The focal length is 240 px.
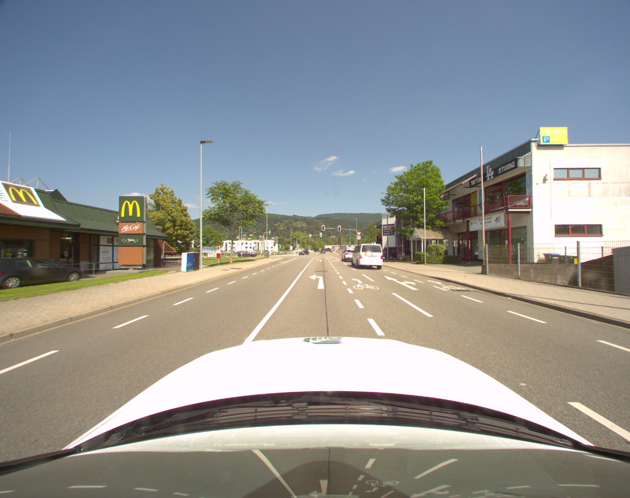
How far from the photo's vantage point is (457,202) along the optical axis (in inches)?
1061

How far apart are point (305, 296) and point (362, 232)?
39157 mm

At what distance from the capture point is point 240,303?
22.2 ft

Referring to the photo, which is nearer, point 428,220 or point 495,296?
point 495,296

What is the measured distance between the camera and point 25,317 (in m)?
5.30

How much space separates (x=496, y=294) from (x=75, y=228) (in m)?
21.7

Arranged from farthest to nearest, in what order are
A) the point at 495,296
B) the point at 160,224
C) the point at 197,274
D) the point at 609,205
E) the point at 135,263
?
the point at 160,224
the point at 609,205
the point at 135,263
the point at 197,274
the point at 495,296

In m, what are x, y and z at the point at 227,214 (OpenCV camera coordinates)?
(-9.01, -3.24, 23.21)

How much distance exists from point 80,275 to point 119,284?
23.8 feet

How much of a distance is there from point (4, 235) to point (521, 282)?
25.1 m

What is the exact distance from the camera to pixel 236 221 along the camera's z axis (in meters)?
24.9

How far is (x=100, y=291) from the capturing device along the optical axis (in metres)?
8.04

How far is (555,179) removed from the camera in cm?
1667

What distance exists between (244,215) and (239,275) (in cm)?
1173

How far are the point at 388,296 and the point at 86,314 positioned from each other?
8.05m

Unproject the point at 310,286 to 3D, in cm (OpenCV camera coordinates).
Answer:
(-38, 153, 941)

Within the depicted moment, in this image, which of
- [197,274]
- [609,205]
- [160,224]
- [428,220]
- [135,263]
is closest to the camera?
[197,274]

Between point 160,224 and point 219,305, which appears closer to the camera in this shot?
point 219,305

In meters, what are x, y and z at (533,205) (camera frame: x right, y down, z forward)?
(15.17, -2.92, 16.69)

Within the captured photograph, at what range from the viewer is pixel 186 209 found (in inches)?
1641

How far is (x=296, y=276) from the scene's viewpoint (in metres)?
12.8

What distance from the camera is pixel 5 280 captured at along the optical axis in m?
10.7

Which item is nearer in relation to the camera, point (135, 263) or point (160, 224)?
point (135, 263)
